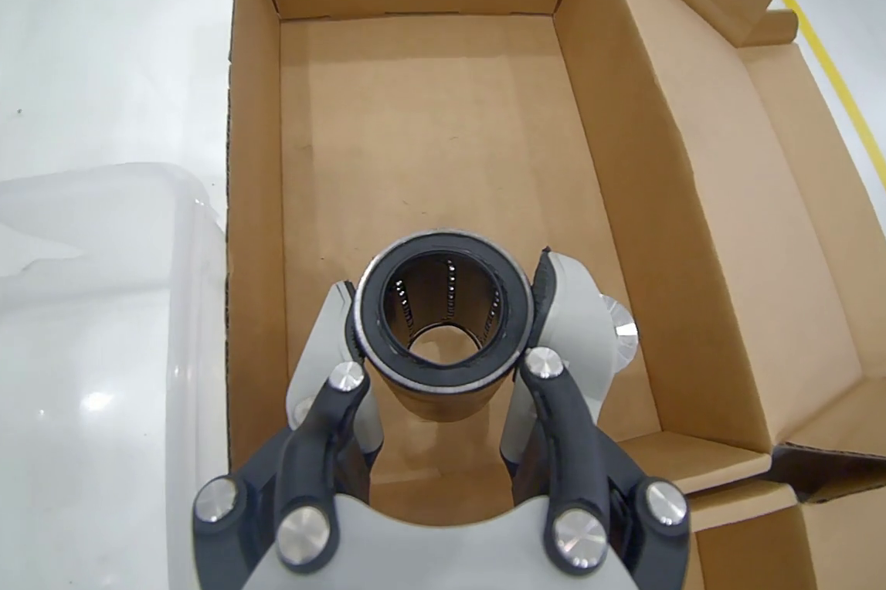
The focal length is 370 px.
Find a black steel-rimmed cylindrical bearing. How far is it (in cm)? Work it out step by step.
Position in the image: (378, 344)
Opposite edges: (390, 246), (498, 382)
Size in the image = √((498 − 390)² + (382 − 246)²) = 174 px
Physical size ≈ 5.1 cm
Distance from the camera = focal length × physical size / size in the image = 370 × 5.1 / 174 = 10.8 cm
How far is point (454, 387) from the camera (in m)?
0.096
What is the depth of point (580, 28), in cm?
24.6
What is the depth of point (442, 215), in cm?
22.7
